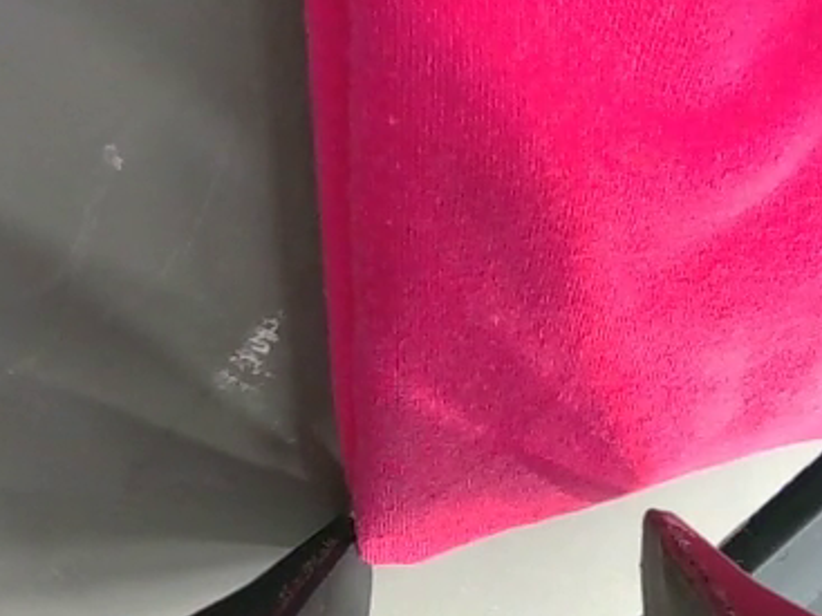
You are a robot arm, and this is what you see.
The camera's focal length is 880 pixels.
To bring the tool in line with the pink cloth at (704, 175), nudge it right.
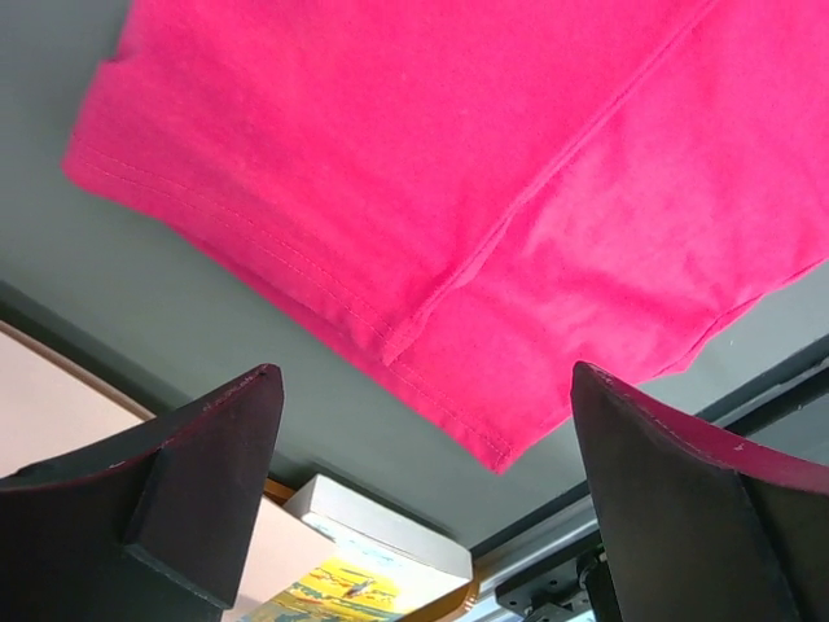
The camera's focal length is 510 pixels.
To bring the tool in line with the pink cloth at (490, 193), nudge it right.
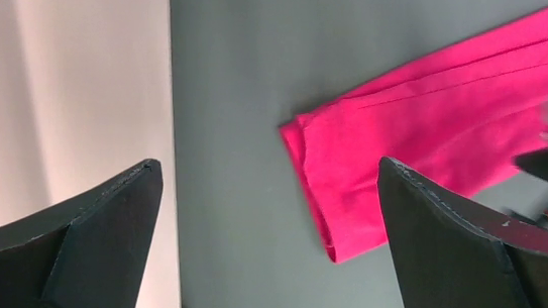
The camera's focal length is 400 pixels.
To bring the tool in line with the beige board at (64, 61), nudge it left.
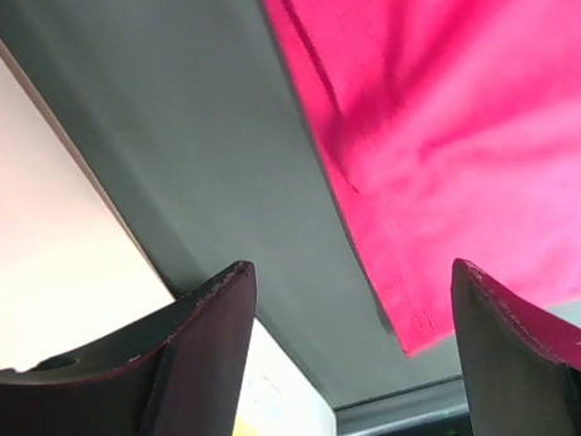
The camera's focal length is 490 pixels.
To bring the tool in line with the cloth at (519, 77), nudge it right.
